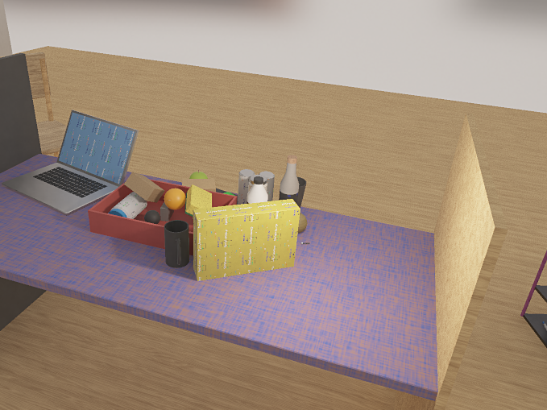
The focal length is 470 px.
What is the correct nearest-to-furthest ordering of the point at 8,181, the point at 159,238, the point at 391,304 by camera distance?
the point at 391,304 → the point at 159,238 → the point at 8,181

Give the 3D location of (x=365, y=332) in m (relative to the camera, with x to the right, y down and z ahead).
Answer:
(0.218, 0.303, 1.139)

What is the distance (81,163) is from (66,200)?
24.0 cm

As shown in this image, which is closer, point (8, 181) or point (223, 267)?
point (223, 267)

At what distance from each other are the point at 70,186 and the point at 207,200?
0.539 meters

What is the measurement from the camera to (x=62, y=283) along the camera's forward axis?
47.59 inches

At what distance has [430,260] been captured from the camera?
1.425 metres

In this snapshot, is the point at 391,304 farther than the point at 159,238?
No

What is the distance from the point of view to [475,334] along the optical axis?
2.086 meters

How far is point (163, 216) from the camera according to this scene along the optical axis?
149.3 centimetres

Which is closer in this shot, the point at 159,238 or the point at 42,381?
the point at 159,238

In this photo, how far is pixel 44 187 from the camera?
162.3 cm

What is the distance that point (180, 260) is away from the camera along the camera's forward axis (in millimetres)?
1252

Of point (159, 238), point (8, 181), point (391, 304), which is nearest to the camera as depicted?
point (391, 304)

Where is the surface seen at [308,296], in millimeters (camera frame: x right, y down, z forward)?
(90, 239, 1237)

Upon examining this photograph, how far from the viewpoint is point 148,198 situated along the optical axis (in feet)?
4.797

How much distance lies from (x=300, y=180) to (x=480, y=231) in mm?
786

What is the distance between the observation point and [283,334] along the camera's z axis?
111.1 centimetres

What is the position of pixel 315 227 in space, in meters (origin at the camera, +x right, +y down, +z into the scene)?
(0.136, 0.073, 1.543)

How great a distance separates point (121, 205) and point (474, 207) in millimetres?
989

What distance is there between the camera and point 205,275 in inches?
49.51

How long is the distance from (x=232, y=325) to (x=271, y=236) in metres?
0.262

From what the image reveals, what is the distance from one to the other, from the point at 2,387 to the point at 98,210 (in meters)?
0.792
